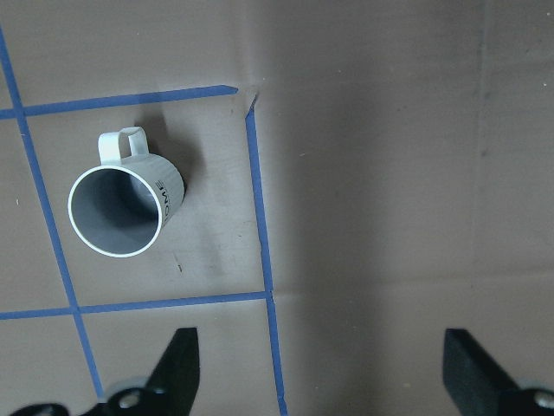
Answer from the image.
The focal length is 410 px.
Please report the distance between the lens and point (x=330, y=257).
47.2 centimetres

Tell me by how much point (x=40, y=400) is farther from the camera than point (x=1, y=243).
7.1 centimetres

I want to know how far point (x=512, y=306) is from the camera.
49.0 centimetres

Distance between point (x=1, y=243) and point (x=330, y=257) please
38.5 centimetres

